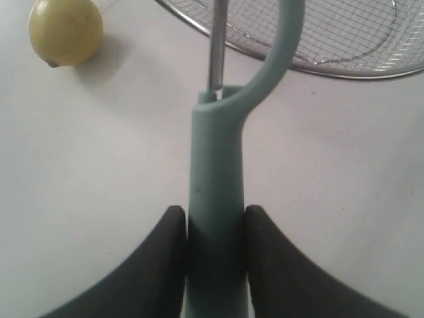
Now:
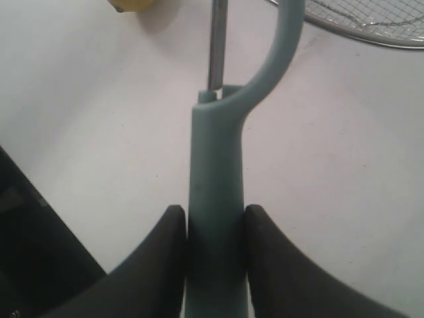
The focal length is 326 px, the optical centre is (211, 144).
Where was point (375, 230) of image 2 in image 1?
[369, 280]
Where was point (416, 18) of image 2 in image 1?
[363, 53]
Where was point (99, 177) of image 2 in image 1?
[33, 262]
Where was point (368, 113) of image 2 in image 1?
[336, 150]
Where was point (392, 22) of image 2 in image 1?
[342, 58]
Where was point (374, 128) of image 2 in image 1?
[345, 165]
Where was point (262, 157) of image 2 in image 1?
hidden
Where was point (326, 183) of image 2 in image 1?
[306, 233]
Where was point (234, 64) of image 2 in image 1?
[189, 112]
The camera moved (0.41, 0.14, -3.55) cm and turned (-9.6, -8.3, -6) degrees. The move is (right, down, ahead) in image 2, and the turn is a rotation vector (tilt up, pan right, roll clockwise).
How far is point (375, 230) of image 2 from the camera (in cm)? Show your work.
Match in image 1: (369, 280)
Lens distortion: small
With the camera's turn undone = (369, 280) rotated by (9.6, 8.3, 6) degrees = (407, 246)
Disparity in x = 407 - 375 = 32 px
Pixels from centre = 407 - 211 = 196 px
Depth = (focal length · move right - pixels from centre · move ahead) / disparity = (326 · 0.41 - 196 · (-3.55)) / 32 = (133.66 - (-695.8)) / 32 = 829.46 / 32 = 25.9 cm
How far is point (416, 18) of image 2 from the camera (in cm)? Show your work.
Match in image 1: (363, 53)
Lens distortion: small
With the camera's turn undone = (363, 53) rotated by (9.6, 8.3, 6) degrees = (451, 1)
Disparity in x = 451 - 416 = 35 px
Pixels from centre = 451 - 211 = 240 px
Depth = (focal length · move right - pixels from centre · move ahead) / disparity = (326 · 0.41 - 240 · (-3.55)) / 35 = (133.66 - (-852)) / 35 = 985.66 / 35 = 28.2 cm
